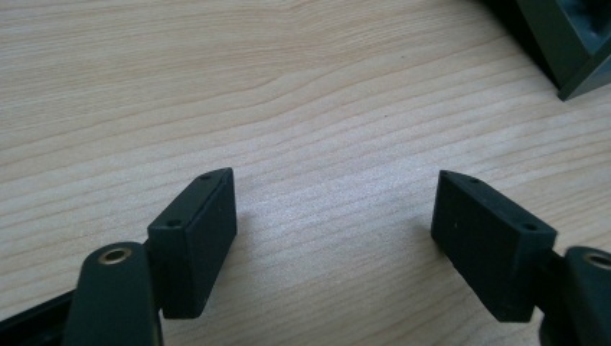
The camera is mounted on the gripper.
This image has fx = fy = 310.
Input: Range to the basket at pixel (568,43)? Round it.
Output: 13 cm
Input: Distance of pixel (425,52) from the lens? Round it.
Output: 15 cm
Input: How much more depth does pixel (252,117) have than pixel (446,326)? Round it.
Output: 4 cm
Input: Compute the depth of pixel (369,215) in camera coordinates. Round it.
Output: 11 cm
